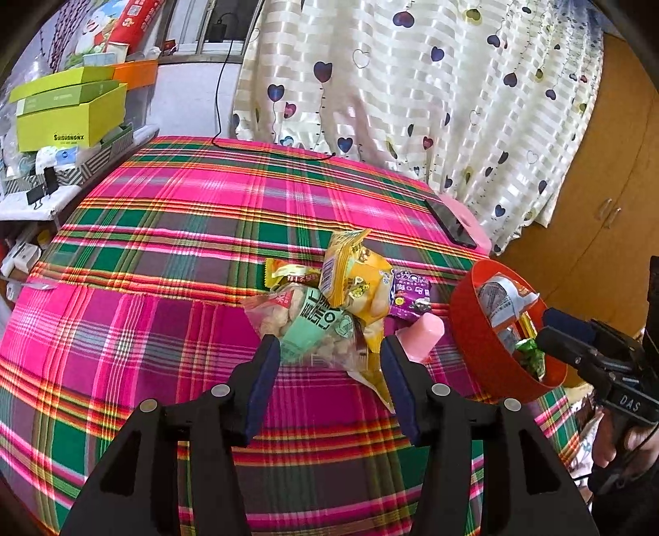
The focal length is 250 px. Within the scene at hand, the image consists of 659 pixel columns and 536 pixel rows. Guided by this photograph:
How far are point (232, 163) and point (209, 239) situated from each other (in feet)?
0.765

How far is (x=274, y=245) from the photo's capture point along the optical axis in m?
0.291

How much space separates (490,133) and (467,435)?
3.076 feet

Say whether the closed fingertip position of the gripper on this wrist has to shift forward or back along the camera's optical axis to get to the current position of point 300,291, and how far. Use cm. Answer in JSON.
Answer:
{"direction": "forward", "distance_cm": 5.2}

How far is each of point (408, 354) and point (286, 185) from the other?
326 mm

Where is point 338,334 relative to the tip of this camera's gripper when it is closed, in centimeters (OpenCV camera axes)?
(0.8, 0.7, 5.1)

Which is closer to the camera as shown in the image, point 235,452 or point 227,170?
point 235,452

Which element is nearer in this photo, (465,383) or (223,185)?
(465,383)

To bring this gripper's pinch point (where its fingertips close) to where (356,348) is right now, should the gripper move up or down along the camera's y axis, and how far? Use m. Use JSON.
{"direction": "down", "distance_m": 0.023}

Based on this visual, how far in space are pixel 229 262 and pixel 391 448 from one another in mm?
234

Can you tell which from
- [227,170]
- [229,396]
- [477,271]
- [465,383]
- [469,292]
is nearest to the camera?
[229,396]

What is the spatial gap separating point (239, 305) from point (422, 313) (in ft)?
0.597

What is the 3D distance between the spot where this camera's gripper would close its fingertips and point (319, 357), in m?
0.050

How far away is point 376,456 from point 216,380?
0.443 ft

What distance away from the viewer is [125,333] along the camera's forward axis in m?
0.160

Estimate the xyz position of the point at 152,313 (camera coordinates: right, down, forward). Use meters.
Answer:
(-0.154, 0.032, 0.182)

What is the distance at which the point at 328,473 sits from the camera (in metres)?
0.140

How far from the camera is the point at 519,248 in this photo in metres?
0.896

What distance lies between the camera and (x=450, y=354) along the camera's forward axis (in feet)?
0.824

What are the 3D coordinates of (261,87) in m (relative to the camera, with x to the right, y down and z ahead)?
(-0.163, -0.464, 0.478)

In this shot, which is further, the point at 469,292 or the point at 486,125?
the point at 486,125

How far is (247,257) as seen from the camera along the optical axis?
0.265 m

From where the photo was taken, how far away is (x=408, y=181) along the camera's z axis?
2.120 feet

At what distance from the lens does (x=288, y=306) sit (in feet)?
0.586

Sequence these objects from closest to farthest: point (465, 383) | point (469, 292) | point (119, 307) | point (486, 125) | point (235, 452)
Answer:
1. point (235, 452)
2. point (119, 307)
3. point (465, 383)
4. point (469, 292)
5. point (486, 125)

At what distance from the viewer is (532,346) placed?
0.782ft

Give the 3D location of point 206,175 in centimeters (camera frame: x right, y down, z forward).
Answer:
(-20.0, -16.7, 36.3)
